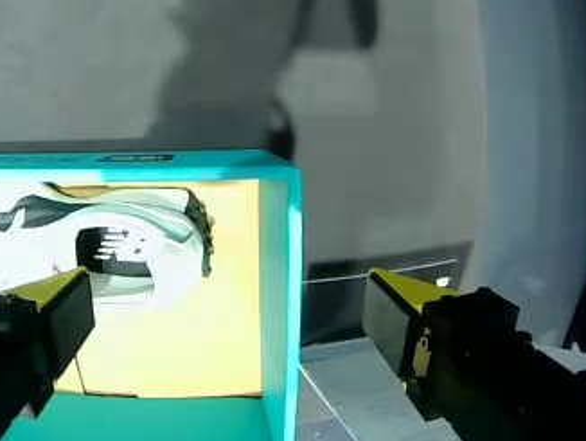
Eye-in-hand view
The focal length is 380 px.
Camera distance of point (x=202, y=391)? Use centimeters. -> 40.8 cm, roughly.
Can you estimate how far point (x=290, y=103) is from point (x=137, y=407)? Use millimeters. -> approx 378 mm
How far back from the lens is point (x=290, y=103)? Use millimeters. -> I'd say 352 mm.
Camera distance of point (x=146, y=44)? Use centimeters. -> About 30.8 cm.
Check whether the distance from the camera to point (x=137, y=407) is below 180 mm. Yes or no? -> no
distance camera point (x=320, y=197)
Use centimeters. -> That's 38.3 cm.
